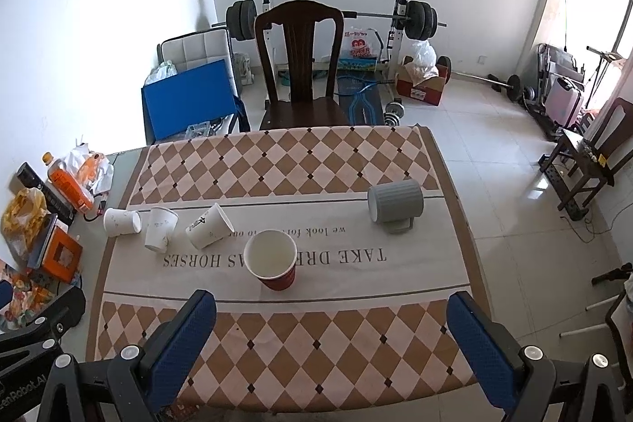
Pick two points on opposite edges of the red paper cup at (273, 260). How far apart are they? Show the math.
Actual size ≈ 9.3 cm
Endpoints: (241, 256), (296, 263)
Size in the image = √((296 - 241)² + (263 - 256)²) = 55 px
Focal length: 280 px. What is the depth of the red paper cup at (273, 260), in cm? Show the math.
Depth = focal length · actual size / size in the image = 280 · 9.3 / 55 = 47.3 cm
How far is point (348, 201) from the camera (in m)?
0.648
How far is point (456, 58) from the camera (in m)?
2.272
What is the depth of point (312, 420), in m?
0.897
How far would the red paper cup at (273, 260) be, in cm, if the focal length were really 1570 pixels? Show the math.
Depth = focal length · actual size / size in the image = 1570 · 9.3 / 55 = 265.5 cm
